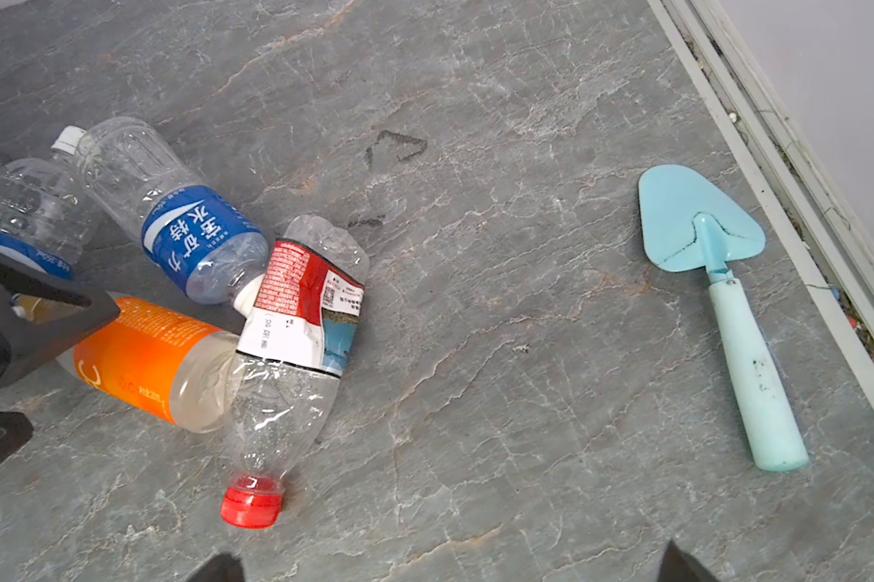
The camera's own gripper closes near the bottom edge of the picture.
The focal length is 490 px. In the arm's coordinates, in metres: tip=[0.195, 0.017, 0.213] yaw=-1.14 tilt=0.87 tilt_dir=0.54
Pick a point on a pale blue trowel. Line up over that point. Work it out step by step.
Pale blue trowel: pixel (700, 233)
Spot straight below the gripper: (489, 539)
Offset right in the image ≈ 0.137 m
Offset up in the image ≈ 0.162 m
Image right, in the arm's axes = (cos(yaw), sin(yaw)) = (cos(-1.14), sin(-1.14)) = (0.418, -0.909)
Image up, in the arm's axes = (-sin(yaw), cos(yaw)) = (0.909, 0.418)
Move = offset right × image right + offset up × image up = 0.137 × (0.418, -0.909) + 0.162 × (0.909, 0.418) = (0.205, -0.057) m
Goal = tip + move = (0.195, 0.017) + (0.205, -0.057) = (0.400, -0.040) m
Distance to move = √(0.205² + (-0.057)²) = 0.213 m
Lined up before moving (within 0.02 m)? 0.213 ≥ 0.02, so no
